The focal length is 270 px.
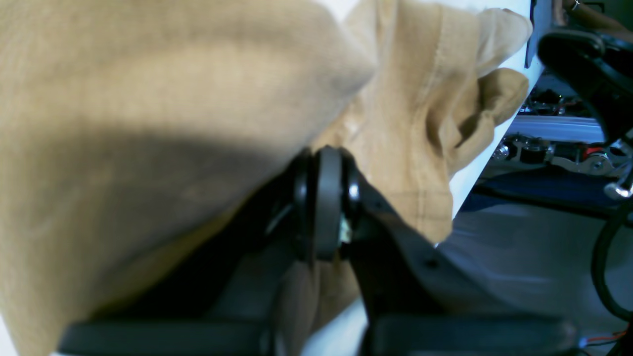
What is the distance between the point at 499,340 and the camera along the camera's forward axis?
0.040 m

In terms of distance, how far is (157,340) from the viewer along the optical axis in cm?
3.9

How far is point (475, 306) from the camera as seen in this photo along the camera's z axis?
54 mm

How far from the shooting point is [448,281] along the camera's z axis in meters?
0.060
